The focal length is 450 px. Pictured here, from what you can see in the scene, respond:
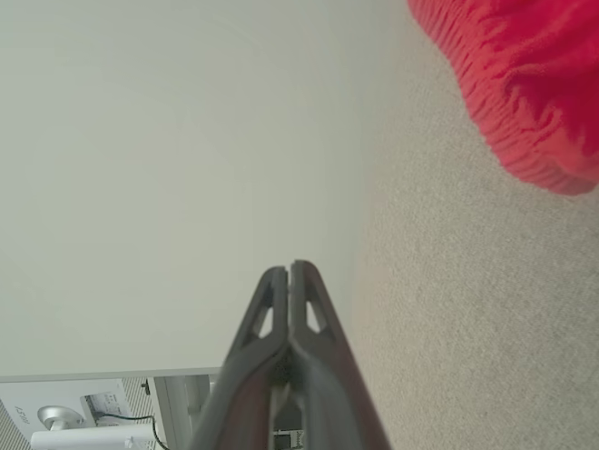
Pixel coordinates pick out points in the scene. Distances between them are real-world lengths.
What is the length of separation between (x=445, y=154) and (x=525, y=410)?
145 mm

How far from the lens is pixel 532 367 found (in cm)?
20.2

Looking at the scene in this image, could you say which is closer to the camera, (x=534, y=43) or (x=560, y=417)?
(x=534, y=43)

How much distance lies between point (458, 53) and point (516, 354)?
0.145m

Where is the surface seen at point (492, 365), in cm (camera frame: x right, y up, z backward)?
(9.7, -7.0, -23.2)

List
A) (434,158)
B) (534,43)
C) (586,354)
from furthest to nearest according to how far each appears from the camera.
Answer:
(434,158) → (586,354) → (534,43)

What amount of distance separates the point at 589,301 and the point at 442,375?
0.143 metres

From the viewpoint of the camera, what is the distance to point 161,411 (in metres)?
1.102

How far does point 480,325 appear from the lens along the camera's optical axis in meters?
0.242

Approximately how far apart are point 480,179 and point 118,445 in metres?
1.308

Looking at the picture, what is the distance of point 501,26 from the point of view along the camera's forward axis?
124mm

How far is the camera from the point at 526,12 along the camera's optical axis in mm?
121

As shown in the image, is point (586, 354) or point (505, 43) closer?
point (505, 43)

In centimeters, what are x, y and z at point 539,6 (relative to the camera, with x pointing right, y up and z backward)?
(6.6, 6.0, -12.0)

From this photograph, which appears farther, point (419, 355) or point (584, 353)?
point (419, 355)

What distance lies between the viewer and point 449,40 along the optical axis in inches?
5.41

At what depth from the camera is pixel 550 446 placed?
0.194 meters

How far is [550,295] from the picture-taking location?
0.615ft

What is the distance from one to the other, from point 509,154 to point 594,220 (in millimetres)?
56

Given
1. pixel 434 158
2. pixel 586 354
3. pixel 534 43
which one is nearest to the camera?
pixel 534 43

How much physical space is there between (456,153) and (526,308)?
99 millimetres

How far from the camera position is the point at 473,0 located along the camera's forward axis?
12.5 cm

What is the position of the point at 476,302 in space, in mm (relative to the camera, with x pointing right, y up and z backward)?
(94, -41, -244)
